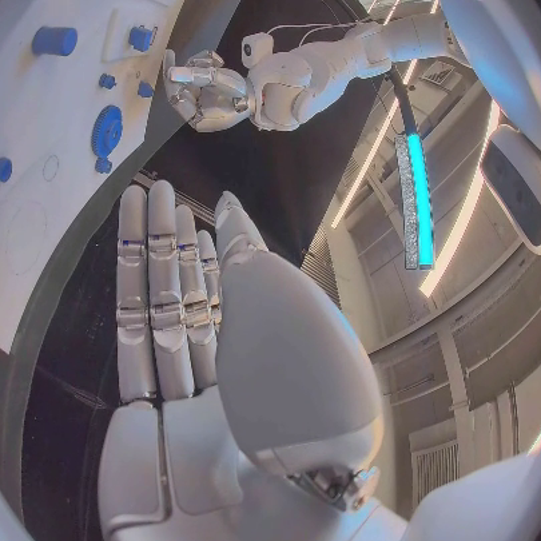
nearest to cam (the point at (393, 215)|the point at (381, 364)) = the point at (381, 364)
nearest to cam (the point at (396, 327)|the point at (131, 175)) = the point at (131, 175)
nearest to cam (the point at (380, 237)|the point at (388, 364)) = the point at (388, 364)
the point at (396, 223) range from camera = 6.8 feet
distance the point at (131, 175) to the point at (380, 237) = 10.9 feet
